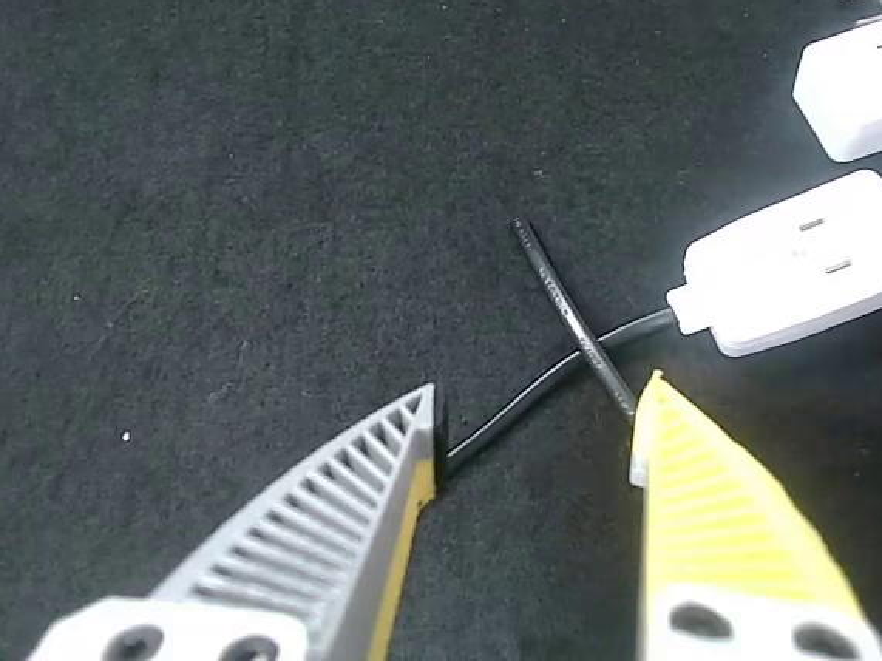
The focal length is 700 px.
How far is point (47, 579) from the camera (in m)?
0.181
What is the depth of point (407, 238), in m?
0.204
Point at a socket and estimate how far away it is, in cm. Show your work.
Location: (810, 264)
Edges: (772, 206), (823, 331)
Span in pixels = √((823 − 772)² + (331 − 206)²) = 135 px
Physical span ≈ 3.1 cm
Depth = focal length × physical span ÷ span in pixels = 700 × 3.1 ÷ 135 = 16.1 cm
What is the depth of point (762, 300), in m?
0.162
